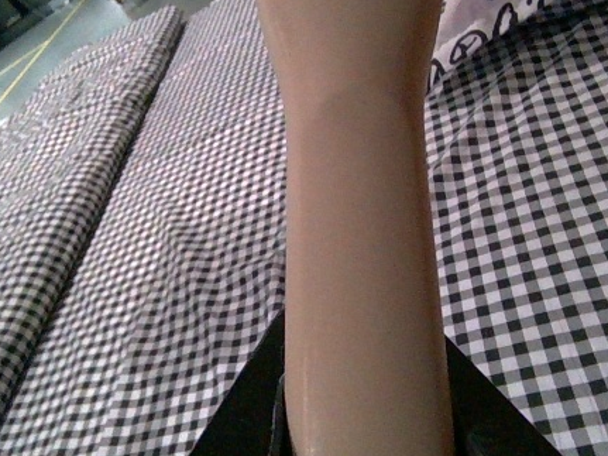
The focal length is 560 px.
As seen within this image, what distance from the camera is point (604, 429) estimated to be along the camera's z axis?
1.182ft

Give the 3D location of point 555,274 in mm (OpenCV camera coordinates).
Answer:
(200, 37, 447)

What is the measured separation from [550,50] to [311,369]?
25.79 inches

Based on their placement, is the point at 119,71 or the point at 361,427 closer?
the point at 361,427

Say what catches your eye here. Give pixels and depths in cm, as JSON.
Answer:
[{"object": "beige brush handle", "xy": [353, 141], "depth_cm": 8.5}]

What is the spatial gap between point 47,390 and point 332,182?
2.495 feet

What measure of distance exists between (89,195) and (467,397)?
1005 millimetres

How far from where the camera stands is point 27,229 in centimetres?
96.0

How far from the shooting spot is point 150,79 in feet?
4.284

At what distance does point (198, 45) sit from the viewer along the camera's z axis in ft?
4.481

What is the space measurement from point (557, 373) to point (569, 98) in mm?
300

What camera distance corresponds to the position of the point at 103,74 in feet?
4.618

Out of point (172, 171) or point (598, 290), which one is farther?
point (172, 171)

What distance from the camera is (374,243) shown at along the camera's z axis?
79 millimetres

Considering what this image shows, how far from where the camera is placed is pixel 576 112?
54.4 centimetres

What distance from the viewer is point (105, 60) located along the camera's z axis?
147.5 centimetres

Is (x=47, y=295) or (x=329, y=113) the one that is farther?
(x=47, y=295)

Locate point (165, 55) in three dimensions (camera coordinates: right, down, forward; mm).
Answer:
(-351, -437, 1406)
